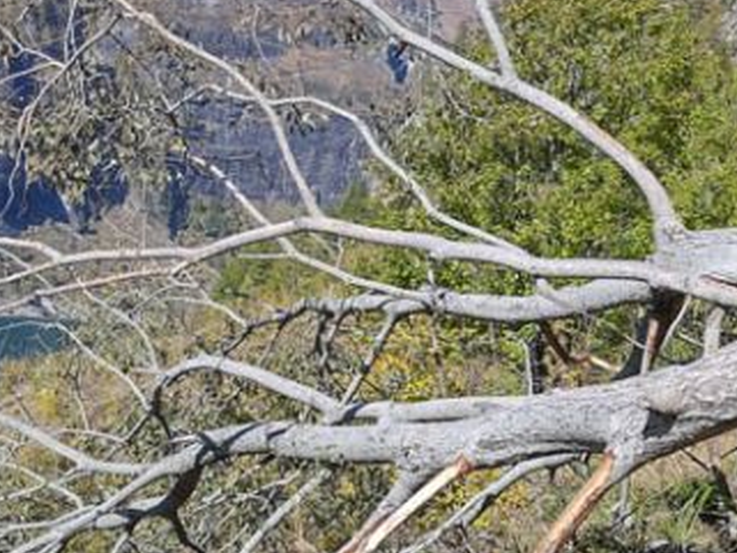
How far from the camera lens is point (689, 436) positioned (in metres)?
3.22

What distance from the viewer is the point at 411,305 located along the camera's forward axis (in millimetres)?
4612

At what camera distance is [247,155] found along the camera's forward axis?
6.11 metres

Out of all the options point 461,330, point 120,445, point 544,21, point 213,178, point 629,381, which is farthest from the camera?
point 544,21

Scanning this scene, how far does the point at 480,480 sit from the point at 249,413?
54.6 inches

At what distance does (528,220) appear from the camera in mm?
14574

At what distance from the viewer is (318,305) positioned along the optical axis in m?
4.92

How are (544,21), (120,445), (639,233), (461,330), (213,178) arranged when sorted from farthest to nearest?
(544,21), (639,233), (461,330), (213,178), (120,445)

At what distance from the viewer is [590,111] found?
1525 cm

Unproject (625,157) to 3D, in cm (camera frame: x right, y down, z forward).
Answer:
(116, -54, 450)

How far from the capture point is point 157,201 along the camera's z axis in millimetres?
6115

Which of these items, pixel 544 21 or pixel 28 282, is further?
pixel 544 21

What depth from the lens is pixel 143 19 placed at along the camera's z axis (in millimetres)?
5493

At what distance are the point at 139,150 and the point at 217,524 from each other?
6.67ft

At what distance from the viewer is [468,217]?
14.9m

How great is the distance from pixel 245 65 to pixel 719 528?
3.66 meters

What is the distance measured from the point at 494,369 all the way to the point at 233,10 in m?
3.06

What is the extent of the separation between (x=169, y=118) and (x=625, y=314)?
3161 mm

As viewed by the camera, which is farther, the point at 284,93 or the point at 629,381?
the point at 284,93

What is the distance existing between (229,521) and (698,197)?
9913 mm

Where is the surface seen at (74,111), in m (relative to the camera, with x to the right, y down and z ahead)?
(-1.44, -0.82, 5.60)

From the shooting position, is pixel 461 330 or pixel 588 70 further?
pixel 588 70

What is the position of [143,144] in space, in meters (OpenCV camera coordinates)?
(-1.14, -0.69, 5.75)
